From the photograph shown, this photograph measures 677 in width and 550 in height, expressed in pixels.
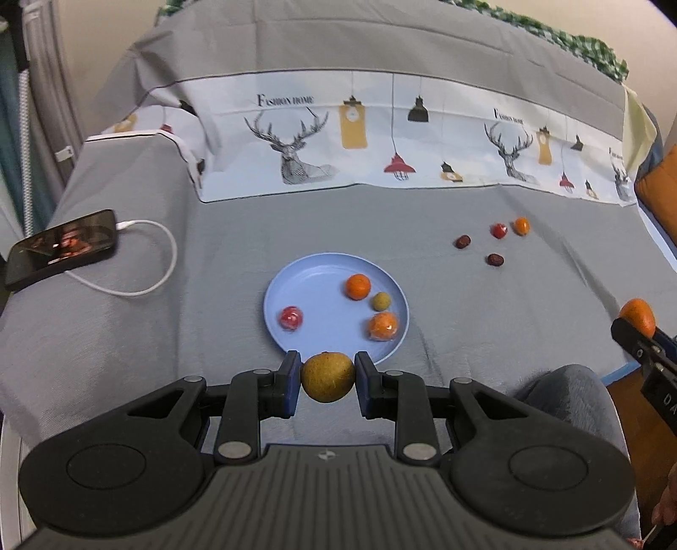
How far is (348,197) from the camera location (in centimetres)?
62.3

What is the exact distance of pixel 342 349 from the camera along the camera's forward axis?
40.9 cm

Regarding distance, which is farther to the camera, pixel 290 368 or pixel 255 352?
pixel 255 352

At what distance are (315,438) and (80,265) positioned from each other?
13.12 inches

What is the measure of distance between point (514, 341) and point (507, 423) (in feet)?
1.442

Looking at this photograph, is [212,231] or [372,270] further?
[212,231]

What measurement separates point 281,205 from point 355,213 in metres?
0.144

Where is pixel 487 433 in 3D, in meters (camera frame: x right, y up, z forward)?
(0.038, -0.036, 0.062)

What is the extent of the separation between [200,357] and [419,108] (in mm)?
712

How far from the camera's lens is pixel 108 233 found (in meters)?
0.288

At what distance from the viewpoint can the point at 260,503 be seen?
4.5cm

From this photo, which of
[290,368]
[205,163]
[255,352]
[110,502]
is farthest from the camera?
[205,163]

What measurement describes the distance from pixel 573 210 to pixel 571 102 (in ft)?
1.257

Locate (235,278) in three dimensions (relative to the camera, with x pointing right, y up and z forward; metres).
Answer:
(-0.147, 0.008, 0.477)

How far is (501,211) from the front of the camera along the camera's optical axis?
639 mm

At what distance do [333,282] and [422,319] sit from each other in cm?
14.4

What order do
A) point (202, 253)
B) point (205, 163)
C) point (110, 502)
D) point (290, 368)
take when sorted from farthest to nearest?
point (205, 163)
point (202, 253)
point (290, 368)
point (110, 502)

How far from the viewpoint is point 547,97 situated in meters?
0.650

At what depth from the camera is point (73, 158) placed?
56.9cm

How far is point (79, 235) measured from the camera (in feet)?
0.906

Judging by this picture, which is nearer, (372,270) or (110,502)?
(110,502)

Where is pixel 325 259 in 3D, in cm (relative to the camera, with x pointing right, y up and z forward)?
(-0.7, 3.7, 48.7)

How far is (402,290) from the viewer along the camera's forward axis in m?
0.452
